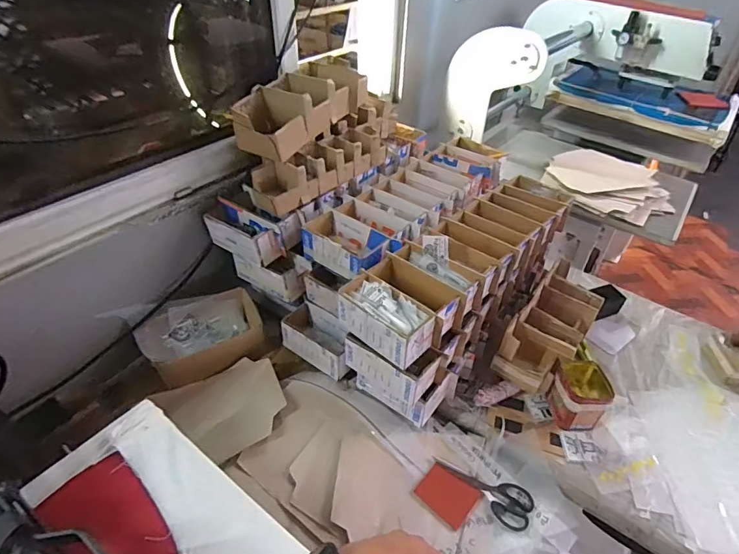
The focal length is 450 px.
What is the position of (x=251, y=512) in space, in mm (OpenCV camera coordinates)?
(-147, 299, 575)

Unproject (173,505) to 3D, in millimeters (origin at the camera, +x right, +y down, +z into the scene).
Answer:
(-246, 290, 584)

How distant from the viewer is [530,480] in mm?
754

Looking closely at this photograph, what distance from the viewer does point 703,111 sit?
145.3 cm

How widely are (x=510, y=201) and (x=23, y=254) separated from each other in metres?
0.921

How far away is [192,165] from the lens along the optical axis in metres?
0.923

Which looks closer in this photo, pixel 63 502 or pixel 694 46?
pixel 63 502

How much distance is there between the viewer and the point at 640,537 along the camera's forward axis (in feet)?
2.244

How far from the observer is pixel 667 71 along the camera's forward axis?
4.715 feet

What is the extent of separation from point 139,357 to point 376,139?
69.2cm

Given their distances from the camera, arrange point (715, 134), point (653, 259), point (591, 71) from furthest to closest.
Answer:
point (653, 259) → point (591, 71) → point (715, 134)

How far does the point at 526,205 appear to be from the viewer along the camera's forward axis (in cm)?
99.8

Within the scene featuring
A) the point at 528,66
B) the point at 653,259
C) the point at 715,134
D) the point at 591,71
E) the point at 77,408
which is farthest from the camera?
the point at 653,259

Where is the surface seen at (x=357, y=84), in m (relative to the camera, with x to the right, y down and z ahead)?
(-0.025, -0.446, 1.043)

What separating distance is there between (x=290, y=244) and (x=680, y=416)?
0.855 metres

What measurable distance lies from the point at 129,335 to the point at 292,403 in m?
0.358

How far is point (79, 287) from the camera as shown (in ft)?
2.698

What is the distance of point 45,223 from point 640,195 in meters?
1.360

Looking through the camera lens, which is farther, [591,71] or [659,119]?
[591,71]

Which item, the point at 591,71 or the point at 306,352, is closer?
the point at 306,352

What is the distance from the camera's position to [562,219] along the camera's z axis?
100.1 cm

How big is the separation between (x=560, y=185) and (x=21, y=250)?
122.4 centimetres

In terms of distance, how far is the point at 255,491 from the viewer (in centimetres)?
72.5
